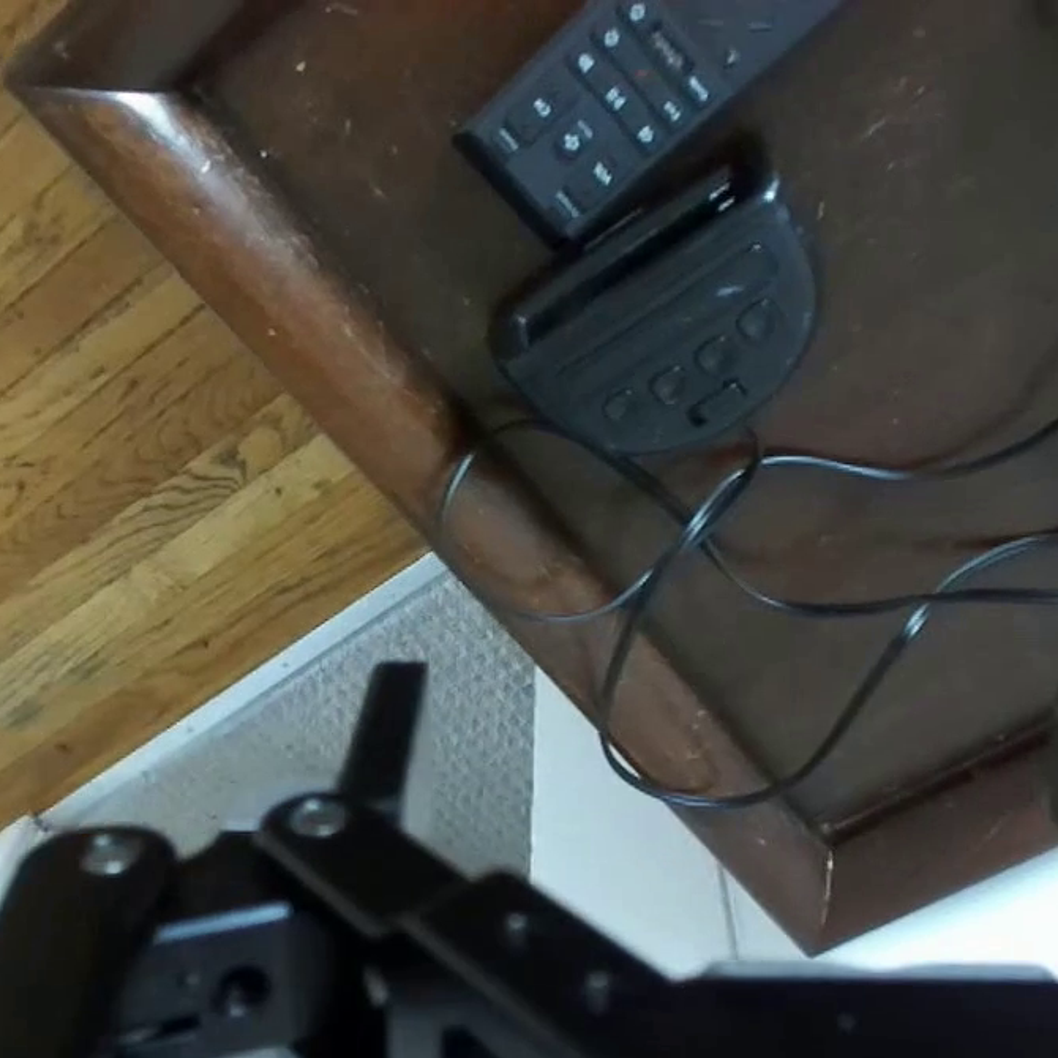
Q: Let's figure out how wide the black alarm clock at pixel (670, 329) is. (Unit: mm) Answer in JSON.
A: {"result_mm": 89}
Q: what is distance of the black alarm clock at pixel (670, 329) to the camera
(Unit: mm) Answer in JSON.
A: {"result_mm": 330}
